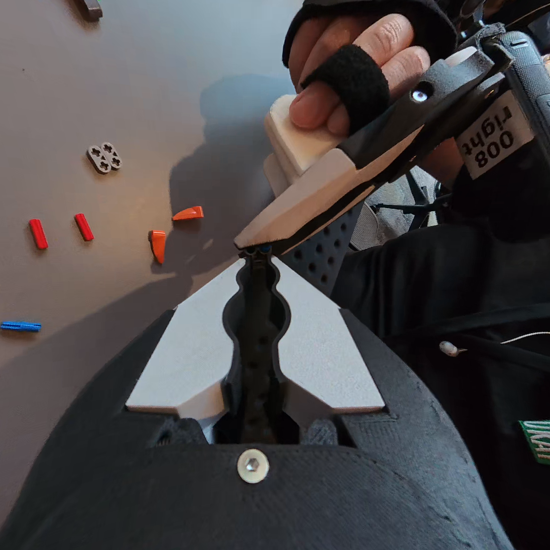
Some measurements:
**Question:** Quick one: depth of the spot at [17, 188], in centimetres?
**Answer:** Roughly 13.5 centimetres from the viewpoint.

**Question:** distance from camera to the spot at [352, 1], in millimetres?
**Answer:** Maybe 134 millimetres.

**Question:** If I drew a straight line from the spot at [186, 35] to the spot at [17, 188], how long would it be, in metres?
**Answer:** ~0.158 metres

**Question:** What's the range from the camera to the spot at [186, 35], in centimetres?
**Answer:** I'd estimate 19.3 centimetres.

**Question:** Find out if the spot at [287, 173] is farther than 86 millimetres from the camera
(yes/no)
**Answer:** yes

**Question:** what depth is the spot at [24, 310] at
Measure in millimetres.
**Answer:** The spot at [24, 310] sits about 137 millimetres away.

